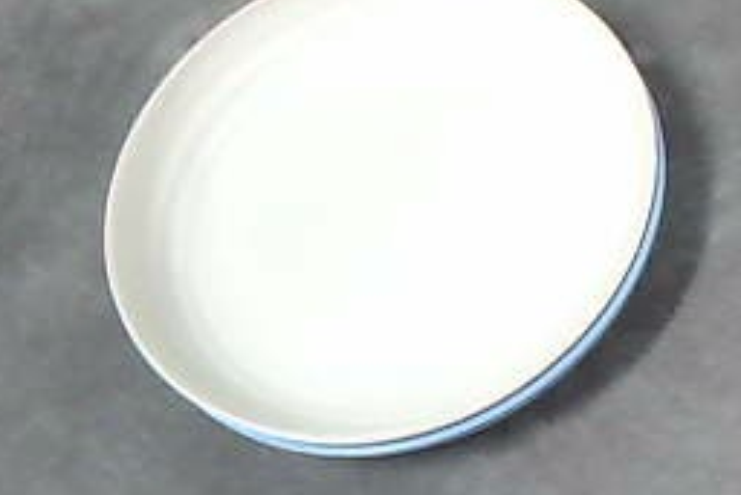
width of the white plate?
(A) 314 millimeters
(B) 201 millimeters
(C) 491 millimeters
(B)
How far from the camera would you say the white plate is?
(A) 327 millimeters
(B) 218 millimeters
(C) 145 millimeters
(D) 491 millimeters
(D)
